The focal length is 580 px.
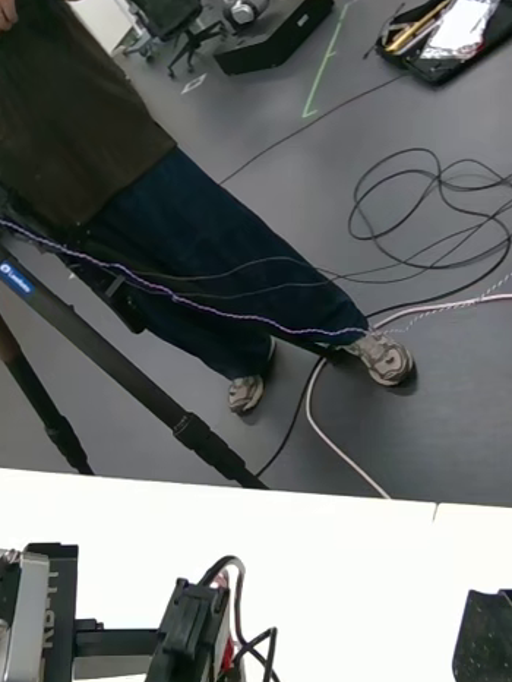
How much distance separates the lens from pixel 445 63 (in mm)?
2223

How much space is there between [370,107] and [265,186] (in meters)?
0.551

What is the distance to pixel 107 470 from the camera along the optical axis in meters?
1.988

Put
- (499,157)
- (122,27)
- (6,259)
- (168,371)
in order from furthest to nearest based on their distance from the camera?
(122,27), (168,371), (499,157), (6,259)

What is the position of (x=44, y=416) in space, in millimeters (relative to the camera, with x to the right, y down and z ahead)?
(-430, 154, 1145)

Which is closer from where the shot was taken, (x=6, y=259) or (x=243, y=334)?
(x=6, y=259)

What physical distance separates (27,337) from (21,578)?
3234 mm

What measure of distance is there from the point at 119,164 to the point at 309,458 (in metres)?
0.876

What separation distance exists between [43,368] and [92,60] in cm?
192.1

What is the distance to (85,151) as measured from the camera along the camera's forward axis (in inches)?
45.79

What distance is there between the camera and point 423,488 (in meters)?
1.314

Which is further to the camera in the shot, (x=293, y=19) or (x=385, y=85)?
(x=293, y=19)

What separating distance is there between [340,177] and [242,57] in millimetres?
1661

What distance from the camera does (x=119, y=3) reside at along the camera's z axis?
14.937 feet

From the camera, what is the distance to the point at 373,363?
1537 mm

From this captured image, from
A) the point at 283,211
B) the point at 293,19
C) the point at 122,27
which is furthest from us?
the point at 122,27

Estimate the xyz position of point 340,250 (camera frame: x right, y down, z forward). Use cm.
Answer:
(28.5, -30.9, 199.1)

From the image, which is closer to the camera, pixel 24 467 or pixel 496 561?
pixel 496 561

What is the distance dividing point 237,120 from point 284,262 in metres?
2.078

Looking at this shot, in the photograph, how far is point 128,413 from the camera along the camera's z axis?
2.127 metres

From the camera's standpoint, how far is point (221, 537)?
0.579 m

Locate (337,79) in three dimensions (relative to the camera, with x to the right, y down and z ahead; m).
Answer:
(0.394, -1.274, 2.799)

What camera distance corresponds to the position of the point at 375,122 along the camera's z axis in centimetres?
237.0
